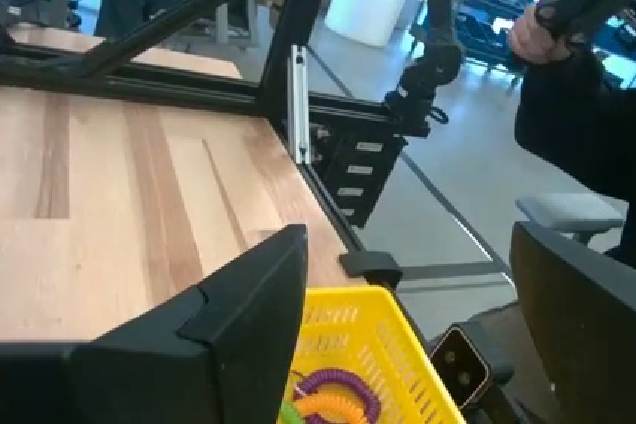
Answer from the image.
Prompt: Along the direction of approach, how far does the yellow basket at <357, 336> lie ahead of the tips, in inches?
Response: 7 inches.

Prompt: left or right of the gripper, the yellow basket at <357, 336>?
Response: Left.

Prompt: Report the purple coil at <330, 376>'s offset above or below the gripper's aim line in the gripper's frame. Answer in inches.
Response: Move 7 inches down.

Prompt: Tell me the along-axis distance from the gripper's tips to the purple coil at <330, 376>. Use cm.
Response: 16 centimeters.

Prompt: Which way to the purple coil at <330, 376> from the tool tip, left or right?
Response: Left.

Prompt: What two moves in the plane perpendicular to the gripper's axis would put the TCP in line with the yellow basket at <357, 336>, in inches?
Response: Left: 1 inch and down: 7 inches.

